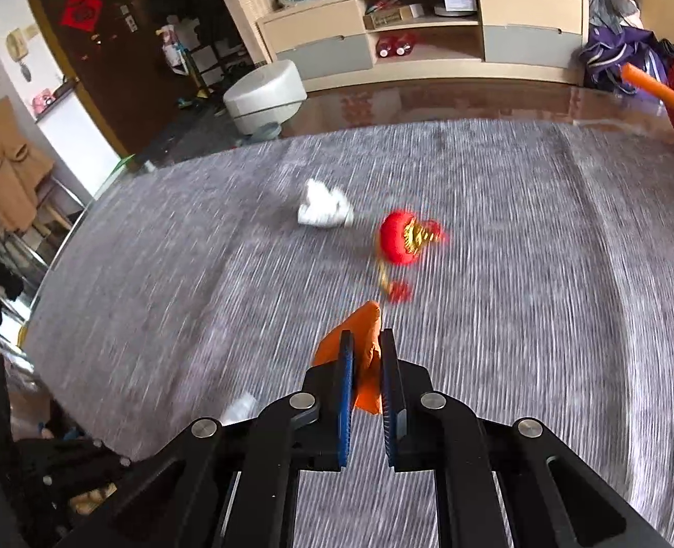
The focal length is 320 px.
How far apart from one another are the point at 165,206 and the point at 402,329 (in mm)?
362

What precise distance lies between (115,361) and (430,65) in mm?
1479

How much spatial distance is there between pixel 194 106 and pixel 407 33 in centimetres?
154.8

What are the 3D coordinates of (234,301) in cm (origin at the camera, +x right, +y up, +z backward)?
(-8.4, -2.3, -24.8)

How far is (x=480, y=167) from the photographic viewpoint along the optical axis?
0.822 ft

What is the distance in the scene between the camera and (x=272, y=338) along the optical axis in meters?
0.22

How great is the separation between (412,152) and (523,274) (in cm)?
16.5

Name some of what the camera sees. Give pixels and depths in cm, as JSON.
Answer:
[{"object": "orange wrapper", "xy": [359, 342], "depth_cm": 11.5}, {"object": "red lantern ornament", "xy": [402, 242], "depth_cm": 20.7}, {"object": "crumpled white paper", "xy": [324, 204], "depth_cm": 23.5}]

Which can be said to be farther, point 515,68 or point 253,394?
point 515,68

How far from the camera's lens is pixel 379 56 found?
48.87 inches

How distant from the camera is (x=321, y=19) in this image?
1061 millimetres

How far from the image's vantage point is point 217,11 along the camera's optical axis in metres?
1.29

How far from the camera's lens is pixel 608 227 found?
6.96 inches

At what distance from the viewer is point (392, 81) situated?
126.0 centimetres

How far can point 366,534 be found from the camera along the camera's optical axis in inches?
5.07

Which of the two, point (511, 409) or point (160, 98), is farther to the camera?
point (160, 98)

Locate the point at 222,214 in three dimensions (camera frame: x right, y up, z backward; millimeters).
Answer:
(-125, 63, -323)

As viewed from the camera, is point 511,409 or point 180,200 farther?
point 180,200
